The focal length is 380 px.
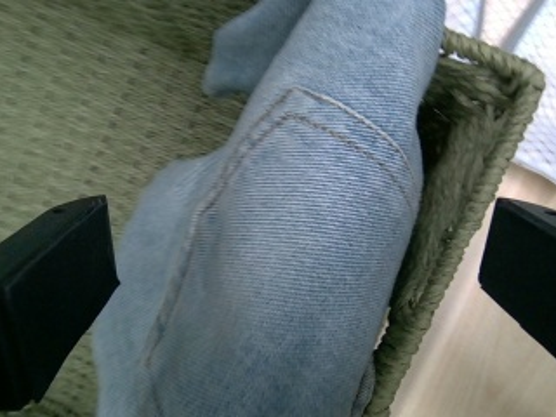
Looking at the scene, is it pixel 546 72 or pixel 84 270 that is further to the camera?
pixel 546 72

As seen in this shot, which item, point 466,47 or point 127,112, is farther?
point 127,112

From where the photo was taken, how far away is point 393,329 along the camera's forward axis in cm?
12.7

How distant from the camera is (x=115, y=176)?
0.245m

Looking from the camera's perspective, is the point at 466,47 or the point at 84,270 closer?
the point at 84,270

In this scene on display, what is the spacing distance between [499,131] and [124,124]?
8.38 inches

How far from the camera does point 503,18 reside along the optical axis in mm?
230

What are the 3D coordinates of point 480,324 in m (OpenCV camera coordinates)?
(0.123, 0.070, 0.230)

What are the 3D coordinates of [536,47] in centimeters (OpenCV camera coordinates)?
(15.5, -9.7, 22.8)

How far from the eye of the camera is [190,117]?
9.49 inches

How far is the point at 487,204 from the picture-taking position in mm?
117

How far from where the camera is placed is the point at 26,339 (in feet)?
0.197

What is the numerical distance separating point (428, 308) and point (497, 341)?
0.148 m

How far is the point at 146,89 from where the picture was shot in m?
0.243

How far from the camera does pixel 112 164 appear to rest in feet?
0.804

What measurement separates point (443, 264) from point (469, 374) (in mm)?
154

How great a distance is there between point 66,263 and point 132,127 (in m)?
0.192
